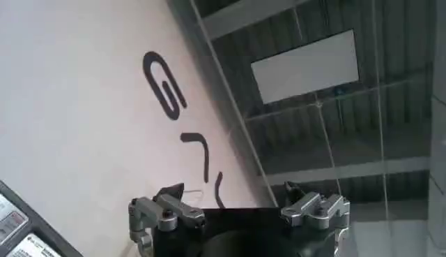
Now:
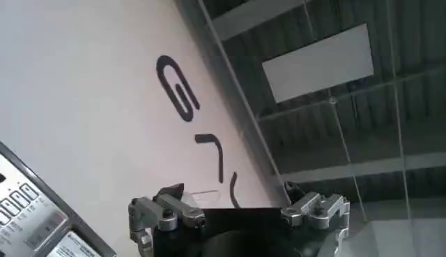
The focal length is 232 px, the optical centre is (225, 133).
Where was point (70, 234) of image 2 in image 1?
[30, 236]
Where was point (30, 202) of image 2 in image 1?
out of view
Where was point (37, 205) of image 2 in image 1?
out of view
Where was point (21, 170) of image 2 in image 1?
out of view
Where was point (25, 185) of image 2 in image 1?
out of view
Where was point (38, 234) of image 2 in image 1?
out of view
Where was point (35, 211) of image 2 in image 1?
out of view
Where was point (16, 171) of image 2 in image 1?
out of view
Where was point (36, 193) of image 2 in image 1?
out of view
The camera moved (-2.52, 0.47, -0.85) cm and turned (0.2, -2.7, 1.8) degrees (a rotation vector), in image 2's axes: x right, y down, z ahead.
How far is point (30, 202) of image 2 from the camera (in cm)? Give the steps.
In image 1: out of view, so can't triangulate
Estimated depth ≈ 35.7 cm
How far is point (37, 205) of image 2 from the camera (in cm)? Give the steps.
In image 1: out of view, so can't triangulate
Estimated depth ≈ 36.5 cm
